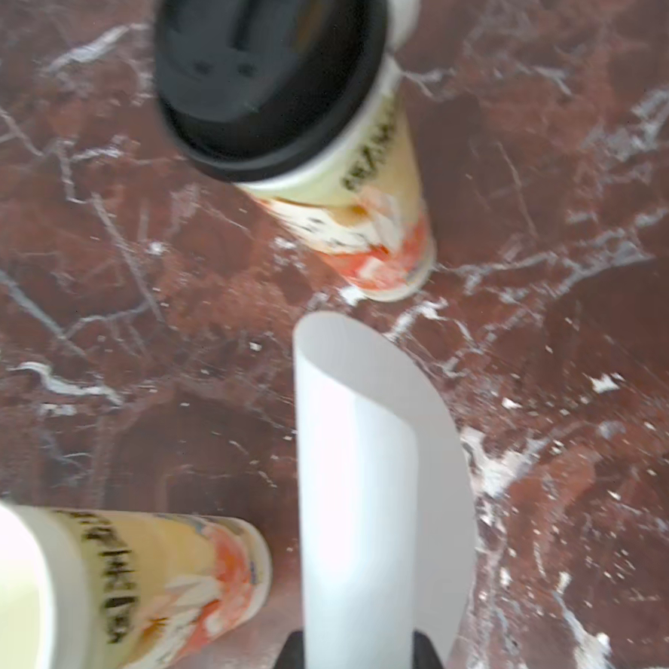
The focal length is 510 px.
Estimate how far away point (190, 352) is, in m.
0.37
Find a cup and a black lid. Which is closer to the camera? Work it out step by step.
Cup: at (25, 609), depth: about 22.0 cm
Black lid: at (272, 19), depth: about 16.1 cm
Compare the depths: 16.1 < 22.0
Answer: black lid
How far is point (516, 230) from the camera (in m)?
0.31
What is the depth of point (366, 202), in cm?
21.3
